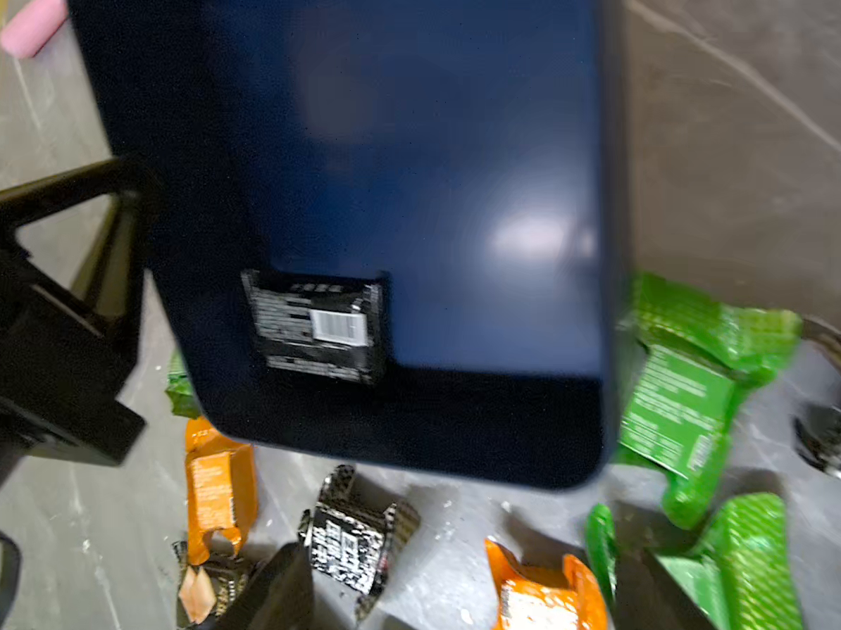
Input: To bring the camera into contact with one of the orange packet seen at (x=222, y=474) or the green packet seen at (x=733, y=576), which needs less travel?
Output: the green packet
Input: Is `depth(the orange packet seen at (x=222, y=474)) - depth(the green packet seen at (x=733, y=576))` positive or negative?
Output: positive
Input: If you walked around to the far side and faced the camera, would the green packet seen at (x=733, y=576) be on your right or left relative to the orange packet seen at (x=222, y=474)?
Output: left
